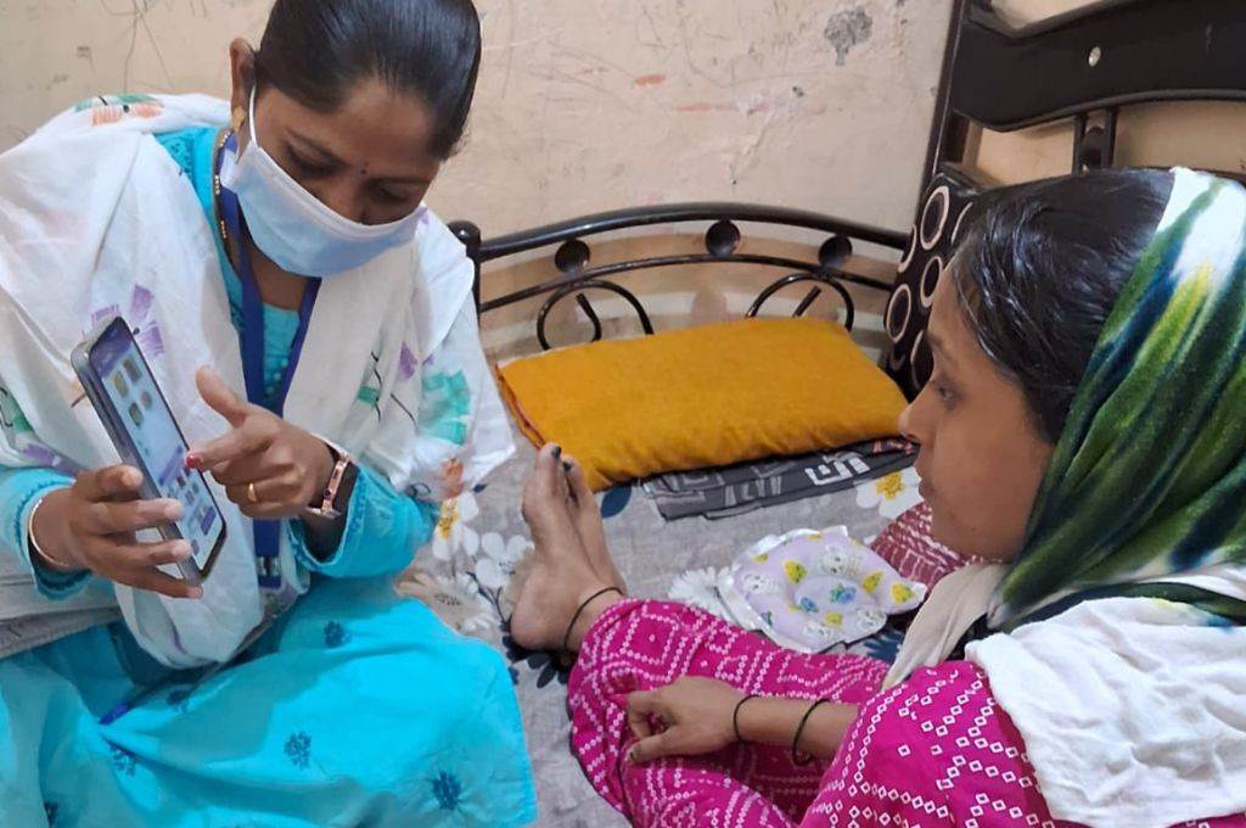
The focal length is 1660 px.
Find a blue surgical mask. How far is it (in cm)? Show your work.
Location: (303, 217)
Endpoints: (220, 167), (375, 257)
Size in pixels = sqrt((375 - 220)^2 + (257 - 167)^2) = 179 px
Real size: about 13.2 cm
Depth = focal length * real size / size in pixels = 1660 * 13.2 / 179 = 122.4 cm
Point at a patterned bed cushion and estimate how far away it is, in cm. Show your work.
Location: (925, 275)
Endpoints: (897, 382), (952, 173)
Size in pixels = sqrt((952 - 897)^2 + (382 - 173)^2) = 216 px
Real size: about 26.1 cm
Depth = focal length * real size / size in pixels = 1660 * 26.1 / 216 = 200.6 cm
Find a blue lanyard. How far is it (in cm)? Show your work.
Location: (258, 361)
Endpoints: (231, 136), (280, 585)
Size in pixels = sqrt((280 - 231)^2 + (585 - 136)^2) = 452 px
Real size: about 35.7 cm
Depth = focal length * real size / size in pixels = 1660 * 35.7 / 452 = 131.1 cm
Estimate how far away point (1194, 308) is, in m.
1.034
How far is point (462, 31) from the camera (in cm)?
121.5
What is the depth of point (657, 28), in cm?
185.4
